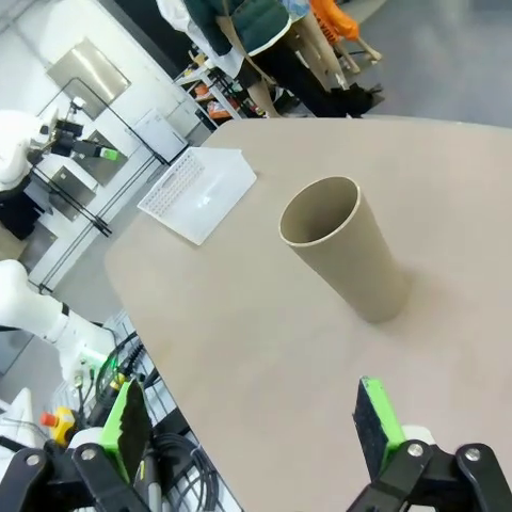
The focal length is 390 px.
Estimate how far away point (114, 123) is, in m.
3.758
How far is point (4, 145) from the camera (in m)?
0.743
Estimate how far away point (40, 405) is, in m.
2.660
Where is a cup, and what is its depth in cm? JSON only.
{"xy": [345, 249], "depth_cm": 32.8}
